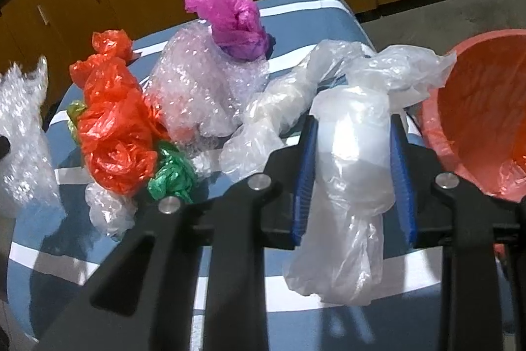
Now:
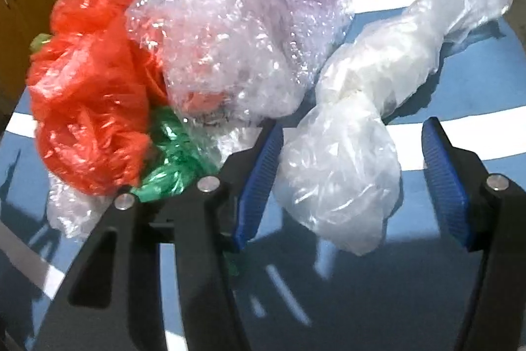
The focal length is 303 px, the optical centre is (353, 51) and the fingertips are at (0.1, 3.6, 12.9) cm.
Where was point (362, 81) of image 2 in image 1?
[265, 111]
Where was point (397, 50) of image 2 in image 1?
[283, 94]
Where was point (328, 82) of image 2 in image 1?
[247, 113]
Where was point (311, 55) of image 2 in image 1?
[241, 105]
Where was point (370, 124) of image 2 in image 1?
[268, 132]
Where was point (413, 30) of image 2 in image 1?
[293, 81]
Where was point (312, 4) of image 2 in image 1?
[241, 71]
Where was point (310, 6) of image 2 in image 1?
[240, 73]
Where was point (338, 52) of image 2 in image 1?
[253, 97]
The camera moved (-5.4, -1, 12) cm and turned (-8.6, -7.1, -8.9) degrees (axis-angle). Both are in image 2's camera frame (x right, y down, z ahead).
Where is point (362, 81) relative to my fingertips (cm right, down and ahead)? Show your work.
Match in image 1: (265, 111)
Lens distortion: too large to triangulate
Depth by eye ≈ 14.1 cm
Right of the camera = (x − centre x) × depth ÷ focal length = (362 − 353) × 14.1 ÷ 303 = 0.4 cm
Down from the camera = (y − centre y) × depth ÷ focal length = (81 − 51) × 14.1 ÷ 303 = 1.4 cm
From the fingertips = (right, down, depth) − fingertips = (0.4, 1.4, 14.1) − (0.1, 3.6, 12.9) = (0.3, -2.2, 1.2) cm
Is that point where the fingertips would close? no
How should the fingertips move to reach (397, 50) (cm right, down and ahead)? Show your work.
Match in image 1: (283, 94)
Lens distortion: small
Corrected for the turn = (283, 94) rotated by (8.6, 7.1, 8.9) degrees = (320, 40)
Shift in x = 320 − 397 = -77 px
Pixels from centre = 320 − 353 = -33 px
Depth = (focal length × move right − pixels from centre × move ahead) ÷ shift = (303 × (-5.4) − (-33) × 12) ÷ (-77) = (-1636.2 − (-396)) ÷ (-77) = -1240.2 ÷ (-77) = 16.1 cm
Right of the camera = (x − centre x) × depth ÷ focal length = (397 − 353) × 16.1 ÷ 303 = 2.3 cm
Down from the camera = (y − centre y) × depth ÷ focal length = (50 − 51) × 16.1 ÷ 303 = -0.1 cm
From the fingertips = (right, down, depth) − fingertips = (2.3, -0.1, 16.1) − (0.1, 3.6, 12.9) = (2.2, -3.7, 3.2) cm
Is that point where the fingertips would close? no
